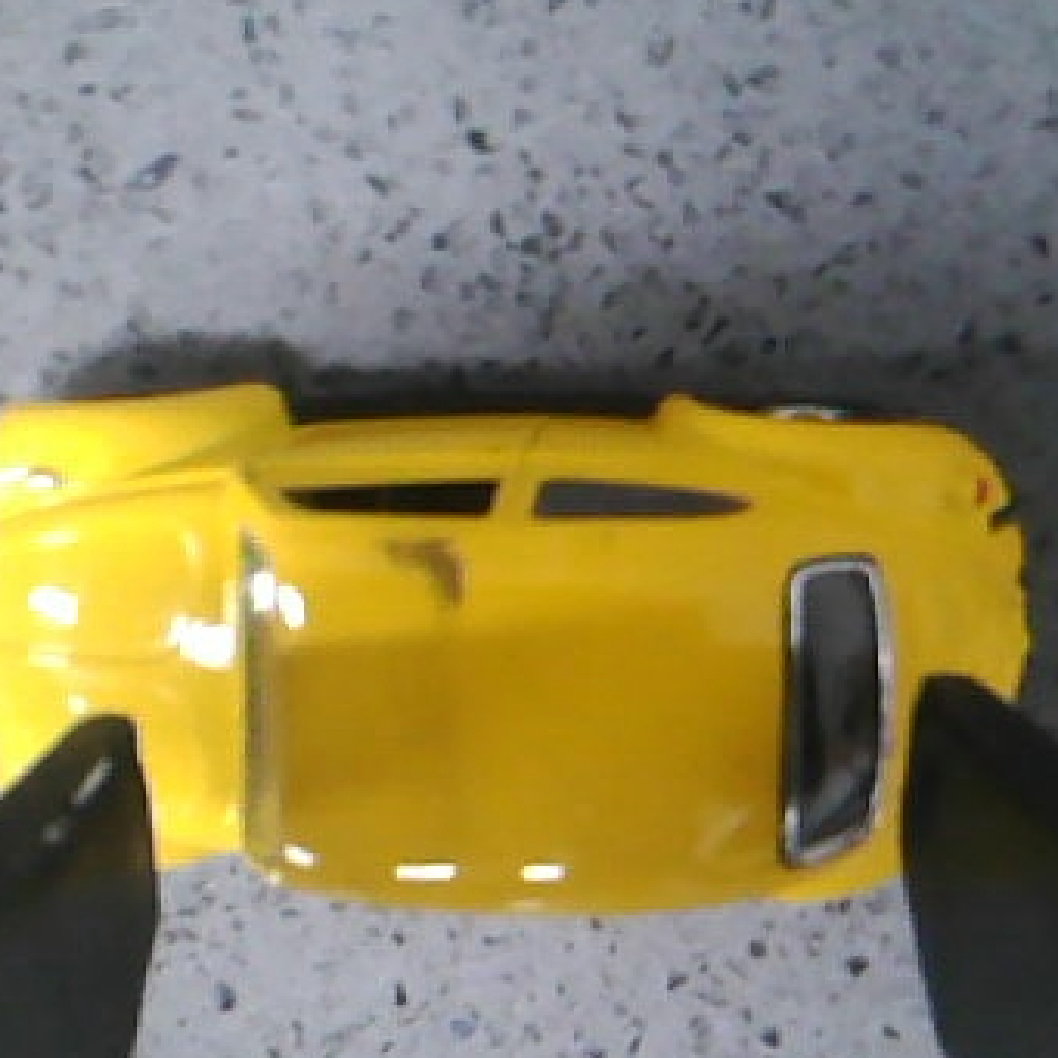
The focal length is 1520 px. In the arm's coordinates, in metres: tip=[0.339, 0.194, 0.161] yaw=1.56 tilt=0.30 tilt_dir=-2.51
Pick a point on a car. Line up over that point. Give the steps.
Car: pixel (513, 662)
Going straight down, the gripper lands at: (574, 768)
Error right in the image ≈ -0.005 m
Error up in the image ≈ 0.009 m
Image right, in the arm's axes = (cos(yaw), sin(yaw)) = (cos(1.56), sin(1.56)) = (0.011, 1.000)
Image up, in the arm's axes = (-sin(yaw), cos(yaw)) = (-1.000, 0.011)
Move = error right × image right + error up × image up = -0.005 × (0.011, 1.000) + 0.009 × (-1.000, 0.011) = (-0.009, -0.005) m
Target = tip + move = (0.339, 0.194) + (-0.009, -0.005) = (0.330, 0.189) m
Length of the move = √((-0.009)² + (-0.005)²) = 0.010 m
Lined up before moving (within 0.02 m)? 0.010 < 0.02, so yes
